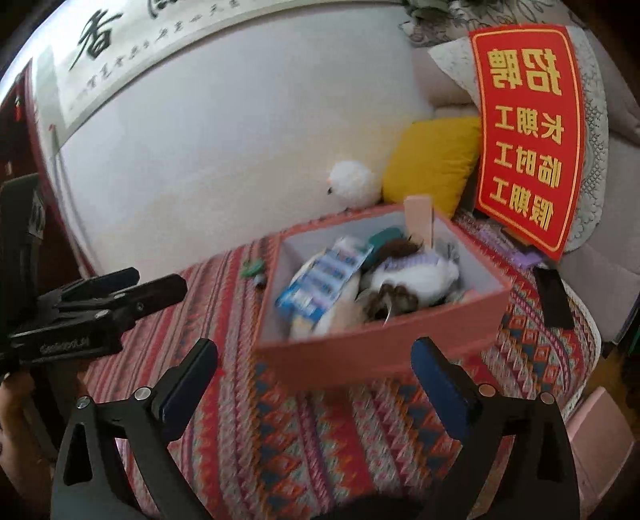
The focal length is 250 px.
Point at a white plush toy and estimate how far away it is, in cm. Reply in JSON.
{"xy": [354, 183], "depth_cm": 83.7}
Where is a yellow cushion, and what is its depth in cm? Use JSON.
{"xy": [434, 159], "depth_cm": 65.6}
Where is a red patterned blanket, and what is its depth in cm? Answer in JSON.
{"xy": [259, 452], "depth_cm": 29.1}
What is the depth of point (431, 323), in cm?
27.7
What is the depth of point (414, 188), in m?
0.728
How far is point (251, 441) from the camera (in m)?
0.307
